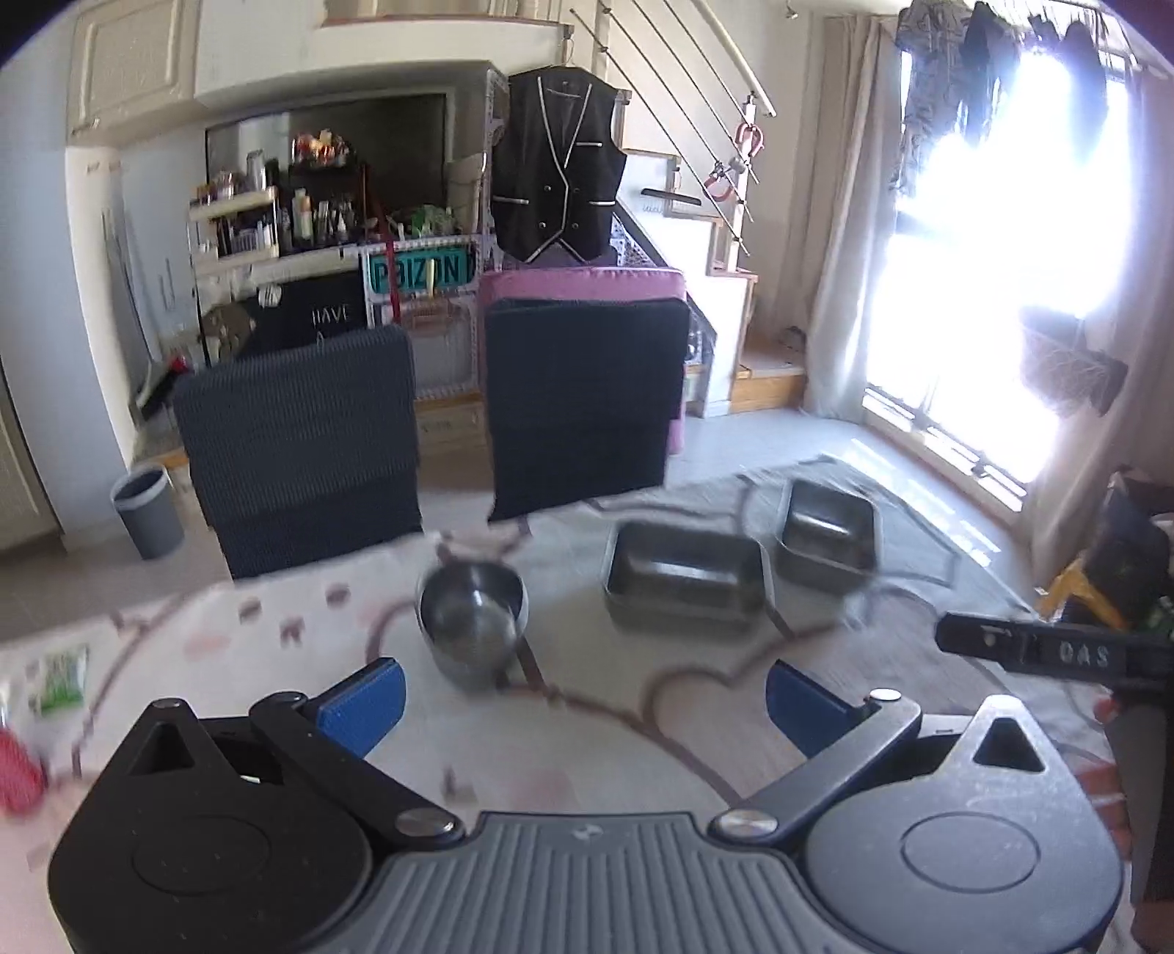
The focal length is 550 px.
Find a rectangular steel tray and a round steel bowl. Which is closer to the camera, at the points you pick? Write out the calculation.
Rectangular steel tray: at (684, 576), depth ≈ 49.8 cm
Round steel bowl: at (472, 613), depth ≈ 43.9 cm
Compare the depths: 43.9 < 49.8
Closer to the camera: round steel bowl
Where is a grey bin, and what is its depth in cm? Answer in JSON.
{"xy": [147, 511], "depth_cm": 140.6}
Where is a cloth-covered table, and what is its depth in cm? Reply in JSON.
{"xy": [587, 734], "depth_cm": 36.8}
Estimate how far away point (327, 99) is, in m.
1.382
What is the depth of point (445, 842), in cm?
5.6
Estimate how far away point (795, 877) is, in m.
0.049
